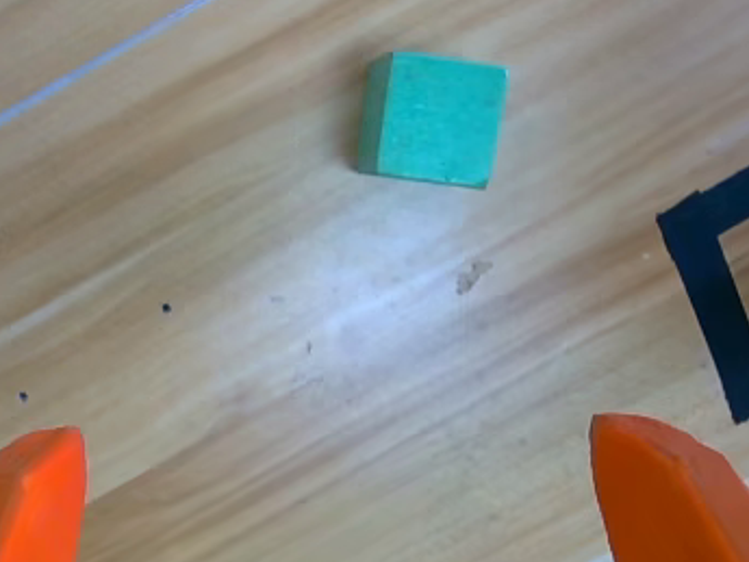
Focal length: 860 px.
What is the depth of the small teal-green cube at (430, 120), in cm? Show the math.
Actual size ≈ 4.0 cm
Edges: (420, 181), (441, 57)
Size in pixels = √((441 − 420)² + (181 − 57)²) = 126 px
Distance = focal length × actual size / size in pixels = 860 × 4.0 / 126 = 27.3 cm
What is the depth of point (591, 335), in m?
0.355
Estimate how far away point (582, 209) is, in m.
0.339
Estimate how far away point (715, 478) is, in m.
0.108
